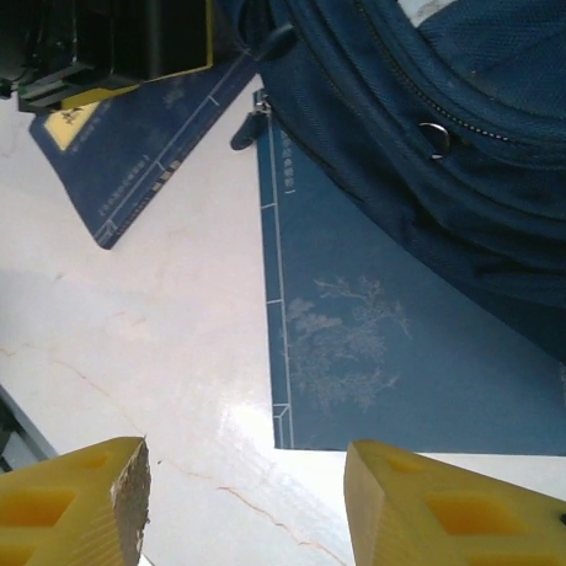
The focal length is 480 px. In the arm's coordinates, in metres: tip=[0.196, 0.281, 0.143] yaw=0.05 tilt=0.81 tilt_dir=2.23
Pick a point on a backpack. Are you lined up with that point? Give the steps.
Backpack: pixel (470, 116)
Going straight down, the gripper lands at: (399, 415)
Offset right in the image ≈ 0.041 m
Offset up in the image ≈ 0.080 m
Image right, in the arm's axes = (cos(yaw), sin(yaw)) = (cos(0.05), sin(0.05)) = (0.999, 0.050)
Image up, in the arm's axes = (-sin(yaw), cos(yaw)) = (-0.050, 0.999)
Move = offset right * image right + offset up * image up = 0.041 * (0.999, 0.050) + 0.080 * (-0.050, 0.999) = (0.037, 0.082) m
Goal = tip + move = (0.196, 0.281) + (0.037, 0.082) = (0.233, 0.363) m
Length of the move = sqrt(0.037^2 + 0.082^2) = 0.090 m
Lined up (within 0.02 m)? 0.090 >= 0.02, so no
